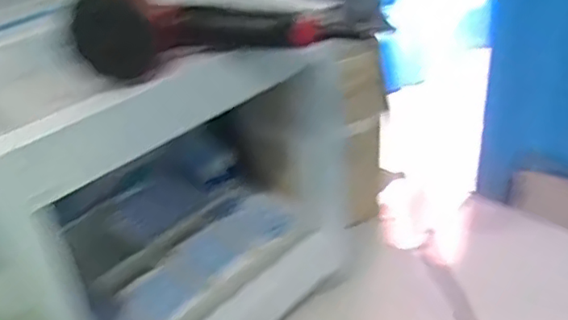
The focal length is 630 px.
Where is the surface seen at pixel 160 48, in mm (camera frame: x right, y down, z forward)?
(-99, -89, 517)

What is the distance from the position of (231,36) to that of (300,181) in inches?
13.55

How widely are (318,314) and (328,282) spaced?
50 millimetres

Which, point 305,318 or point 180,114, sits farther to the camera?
point 305,318

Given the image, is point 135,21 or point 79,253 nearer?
point 135,21

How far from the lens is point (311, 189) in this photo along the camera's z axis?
81.6 cm

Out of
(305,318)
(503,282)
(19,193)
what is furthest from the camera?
(503,282)

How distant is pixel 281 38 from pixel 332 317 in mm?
409

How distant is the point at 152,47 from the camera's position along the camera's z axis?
1.684 ft

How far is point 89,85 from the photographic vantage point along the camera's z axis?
0.496 metres

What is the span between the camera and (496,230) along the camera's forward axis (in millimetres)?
899

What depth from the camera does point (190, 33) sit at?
509 millimetres

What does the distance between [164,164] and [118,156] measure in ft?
0.915

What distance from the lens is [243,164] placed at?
855 mm

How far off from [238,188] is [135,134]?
31.6cm

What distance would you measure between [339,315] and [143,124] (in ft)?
1.215

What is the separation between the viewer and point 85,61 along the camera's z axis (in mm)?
487

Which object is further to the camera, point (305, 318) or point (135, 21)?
point (305, 318)

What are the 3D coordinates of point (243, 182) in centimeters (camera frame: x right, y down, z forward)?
(-5.5, 3.1, 86.0)

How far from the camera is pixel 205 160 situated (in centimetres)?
85.3

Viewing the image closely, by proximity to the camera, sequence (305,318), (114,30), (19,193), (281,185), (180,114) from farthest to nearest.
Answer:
(281,185) → (305,318) → (19,193) → (180,114) → (114,30)

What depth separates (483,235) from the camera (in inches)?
36.09

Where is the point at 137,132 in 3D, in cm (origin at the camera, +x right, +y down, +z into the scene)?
(-12.6, -2.4, 55.6)
